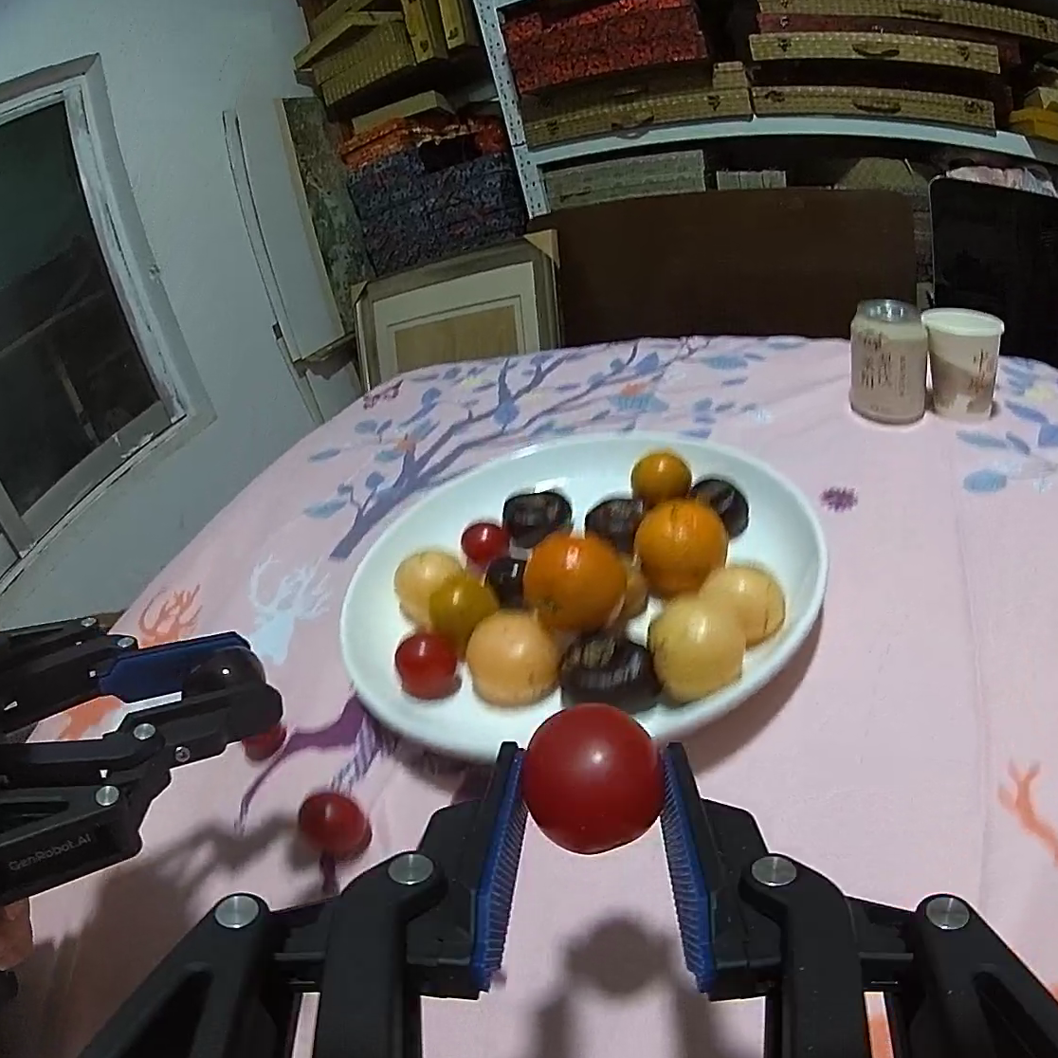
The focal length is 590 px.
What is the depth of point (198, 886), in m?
0.220
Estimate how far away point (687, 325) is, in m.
1.228
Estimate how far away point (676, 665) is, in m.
0.227
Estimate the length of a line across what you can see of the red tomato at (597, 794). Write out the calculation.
Actual span ≈ 3.0 cm
Opposite edges: (569, 708), (615, 848)
Apparent span = √((615 - 569)² + (848 - 708)²) = 147 px
